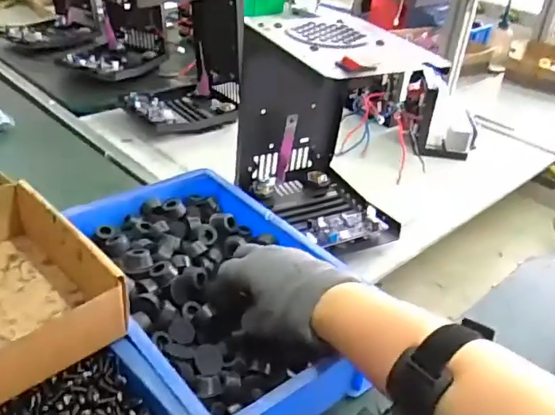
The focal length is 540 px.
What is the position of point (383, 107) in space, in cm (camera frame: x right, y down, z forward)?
(20.0, -19.0, 102.2)

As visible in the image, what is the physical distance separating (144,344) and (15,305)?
0.113 metres

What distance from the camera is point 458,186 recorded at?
87.4cm

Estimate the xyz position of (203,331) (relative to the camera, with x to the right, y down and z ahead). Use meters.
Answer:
(-0.064, 0.108, 0.472)

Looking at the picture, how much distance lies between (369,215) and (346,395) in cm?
27.0

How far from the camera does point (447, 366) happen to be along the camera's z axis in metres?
0.315

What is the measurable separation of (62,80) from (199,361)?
903mm

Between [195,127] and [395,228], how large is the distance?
16.37 inches

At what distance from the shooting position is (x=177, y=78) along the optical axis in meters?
1.172

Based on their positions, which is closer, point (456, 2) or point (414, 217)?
point (414, 217)

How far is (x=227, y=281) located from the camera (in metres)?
0.468

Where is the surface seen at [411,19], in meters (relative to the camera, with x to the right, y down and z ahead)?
(0.394, -0.554, 1.587)

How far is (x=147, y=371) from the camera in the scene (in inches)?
15.13

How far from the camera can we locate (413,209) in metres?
0.803

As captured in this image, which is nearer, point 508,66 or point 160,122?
point 160,122

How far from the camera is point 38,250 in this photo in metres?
0.481

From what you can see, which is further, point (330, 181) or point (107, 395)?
point (330, 181)

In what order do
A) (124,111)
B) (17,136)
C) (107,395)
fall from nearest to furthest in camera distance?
(107,395) → (17,136) → (124,111)

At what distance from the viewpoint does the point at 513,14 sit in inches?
96.85

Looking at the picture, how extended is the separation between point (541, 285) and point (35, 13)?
1957 millimetres

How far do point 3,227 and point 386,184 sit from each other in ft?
1.835

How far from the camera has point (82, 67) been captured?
1.113 meters

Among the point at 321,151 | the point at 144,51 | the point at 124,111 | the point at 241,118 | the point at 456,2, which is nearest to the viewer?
the point at 241,118
